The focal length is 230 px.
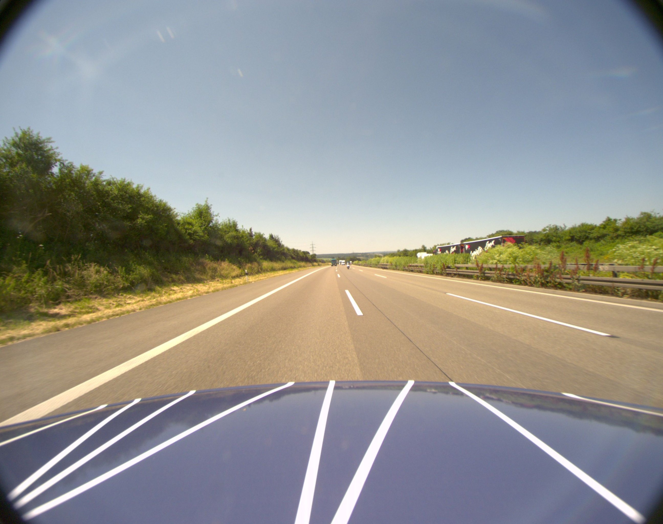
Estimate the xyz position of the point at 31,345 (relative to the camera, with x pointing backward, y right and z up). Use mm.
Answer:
(-5358, -6931, -1846)

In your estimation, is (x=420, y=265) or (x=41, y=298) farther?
(x=420, y=265)

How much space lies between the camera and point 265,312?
8014 mm

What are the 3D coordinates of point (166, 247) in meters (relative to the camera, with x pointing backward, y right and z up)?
(-20.09, -14.36, 1.52)

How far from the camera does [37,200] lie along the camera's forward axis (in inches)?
409

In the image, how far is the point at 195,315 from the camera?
789 centimetres

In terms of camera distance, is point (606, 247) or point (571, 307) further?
point (606, 247)

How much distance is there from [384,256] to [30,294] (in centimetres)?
4751

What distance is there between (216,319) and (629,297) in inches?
575

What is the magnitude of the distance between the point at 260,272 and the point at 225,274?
9.74 m

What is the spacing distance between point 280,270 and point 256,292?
100ft

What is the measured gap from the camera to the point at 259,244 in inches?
1753

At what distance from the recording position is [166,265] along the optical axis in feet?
52.6

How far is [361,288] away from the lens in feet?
46.5

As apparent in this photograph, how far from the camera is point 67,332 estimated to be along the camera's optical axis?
6117 millimetres

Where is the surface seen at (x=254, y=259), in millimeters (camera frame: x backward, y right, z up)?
(-35760, -11957, 721)

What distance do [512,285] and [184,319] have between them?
15425 millimetres

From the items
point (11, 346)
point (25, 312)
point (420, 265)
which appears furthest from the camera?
point (420, 265)

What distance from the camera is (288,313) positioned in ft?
25.6

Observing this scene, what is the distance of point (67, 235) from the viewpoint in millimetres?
11824

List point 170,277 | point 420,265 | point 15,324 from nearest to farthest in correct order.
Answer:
point 15,324
point 170,277
point 420,265

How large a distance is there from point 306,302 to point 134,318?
19.1 ft

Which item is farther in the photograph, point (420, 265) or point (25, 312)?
point (420, 265)
